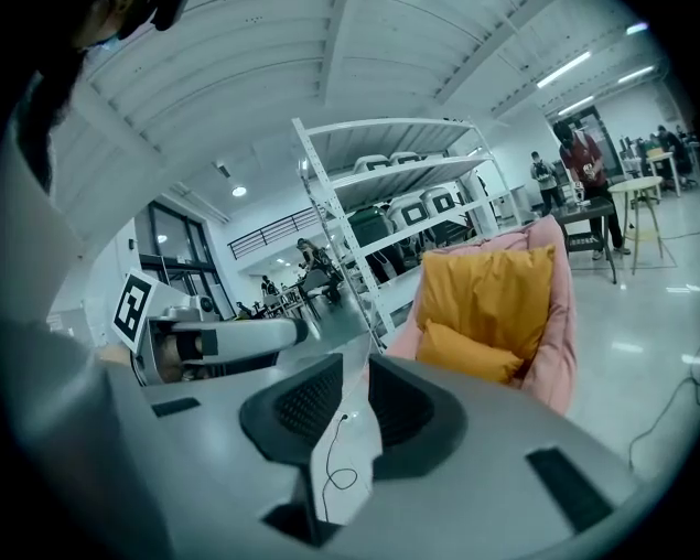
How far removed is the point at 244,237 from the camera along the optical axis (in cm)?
555.4

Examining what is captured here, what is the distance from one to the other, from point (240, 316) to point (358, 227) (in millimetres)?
5265

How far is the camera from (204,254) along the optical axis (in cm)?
458.6

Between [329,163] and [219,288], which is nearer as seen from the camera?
[329,163]

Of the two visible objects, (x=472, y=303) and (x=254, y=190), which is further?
(x=254, y=190)

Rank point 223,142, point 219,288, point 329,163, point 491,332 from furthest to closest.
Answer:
1. point 219,288
2. point 223,142
3. point 329,163
4. point 491,332

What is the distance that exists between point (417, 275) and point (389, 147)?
4.043 ft

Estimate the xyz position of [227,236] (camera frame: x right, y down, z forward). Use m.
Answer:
(-4.703, -1.640, 5.449)

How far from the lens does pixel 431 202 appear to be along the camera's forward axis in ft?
3.920

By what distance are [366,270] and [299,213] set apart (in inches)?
229.12

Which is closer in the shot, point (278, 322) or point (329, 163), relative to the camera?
point (278, 322)

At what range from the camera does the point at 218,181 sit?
11.949ft

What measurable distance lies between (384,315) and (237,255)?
258.61 inches

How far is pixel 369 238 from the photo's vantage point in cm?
104.8

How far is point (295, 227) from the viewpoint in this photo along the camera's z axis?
5.819 m

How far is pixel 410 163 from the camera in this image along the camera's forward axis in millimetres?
939

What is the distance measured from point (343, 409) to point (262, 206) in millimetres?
6679

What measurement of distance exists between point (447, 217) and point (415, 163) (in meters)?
0.437

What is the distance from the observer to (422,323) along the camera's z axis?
63.7 centimetres

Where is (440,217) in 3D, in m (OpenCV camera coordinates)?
(0.611, -0.421, 0.994)

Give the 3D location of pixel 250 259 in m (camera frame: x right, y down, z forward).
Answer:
(-3.722, -0.747, 5.688)

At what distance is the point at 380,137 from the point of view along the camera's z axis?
1.093 meters

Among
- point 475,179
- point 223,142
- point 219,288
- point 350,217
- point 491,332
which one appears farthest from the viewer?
point 219,288
